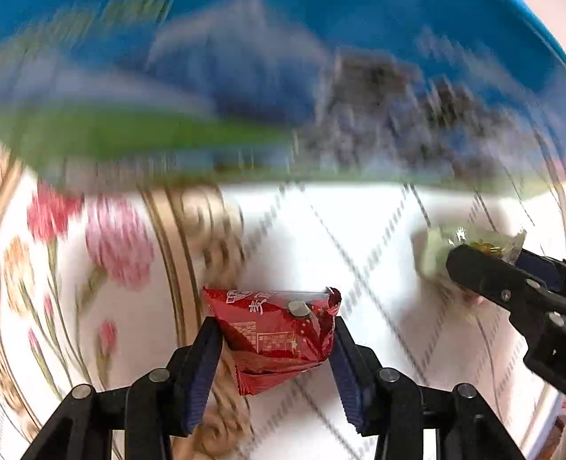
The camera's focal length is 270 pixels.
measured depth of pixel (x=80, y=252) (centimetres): 11.4
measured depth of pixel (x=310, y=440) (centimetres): 11.0
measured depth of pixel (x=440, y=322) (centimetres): 12.4
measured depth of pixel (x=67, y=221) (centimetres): 11.5
